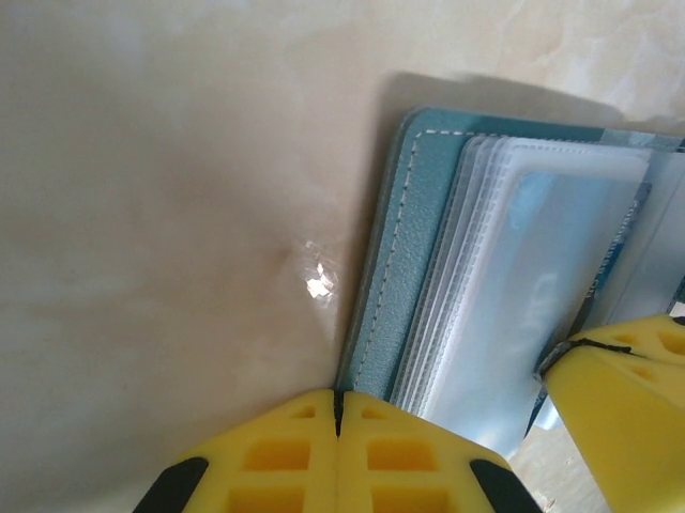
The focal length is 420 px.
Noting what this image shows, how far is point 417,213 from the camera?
0.244 feet

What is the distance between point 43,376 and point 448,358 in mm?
73

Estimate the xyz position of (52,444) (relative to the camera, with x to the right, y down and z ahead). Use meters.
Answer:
(-0.043, 0.028, 0.064)

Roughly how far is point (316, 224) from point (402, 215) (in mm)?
16

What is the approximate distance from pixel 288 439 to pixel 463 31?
75 millimetres

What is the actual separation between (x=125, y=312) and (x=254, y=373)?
0.089ft

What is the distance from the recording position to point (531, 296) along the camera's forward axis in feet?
0.318

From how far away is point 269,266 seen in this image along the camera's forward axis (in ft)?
0.230

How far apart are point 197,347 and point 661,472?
0.318 feet

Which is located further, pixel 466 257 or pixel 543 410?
pixel 543 410

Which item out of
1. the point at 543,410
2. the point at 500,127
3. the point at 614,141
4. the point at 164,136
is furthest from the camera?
the point at 543,410

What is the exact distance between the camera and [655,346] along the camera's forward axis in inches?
4.11

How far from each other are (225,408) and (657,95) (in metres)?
0.131

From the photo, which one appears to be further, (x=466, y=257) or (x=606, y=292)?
(x=606, y=292)

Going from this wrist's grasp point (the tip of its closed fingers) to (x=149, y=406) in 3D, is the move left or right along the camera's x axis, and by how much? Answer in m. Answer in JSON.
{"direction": "left", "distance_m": 0.032}

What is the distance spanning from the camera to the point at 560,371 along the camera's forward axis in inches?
4.27

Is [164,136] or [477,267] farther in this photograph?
[477,267]

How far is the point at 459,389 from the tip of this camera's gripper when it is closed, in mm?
30

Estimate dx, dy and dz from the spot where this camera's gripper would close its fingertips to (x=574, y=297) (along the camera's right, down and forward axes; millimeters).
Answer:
(62, -24, 16)

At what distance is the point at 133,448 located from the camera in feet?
0.236

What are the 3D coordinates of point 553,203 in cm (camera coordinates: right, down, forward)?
(4.4, -1.1, 8.4)

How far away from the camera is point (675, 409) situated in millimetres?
85

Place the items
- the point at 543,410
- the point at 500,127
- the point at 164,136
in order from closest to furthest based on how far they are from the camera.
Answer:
the point at 164,136, the point at 500,127, the point at 543,410

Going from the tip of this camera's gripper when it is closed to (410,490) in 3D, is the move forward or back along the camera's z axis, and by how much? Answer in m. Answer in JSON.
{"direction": "back", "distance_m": 0.036}

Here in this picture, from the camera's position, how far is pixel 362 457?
0.065 metres

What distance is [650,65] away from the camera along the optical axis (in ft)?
0.333

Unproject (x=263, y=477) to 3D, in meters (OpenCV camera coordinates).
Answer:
(-0.010, 0.031, 0.059)
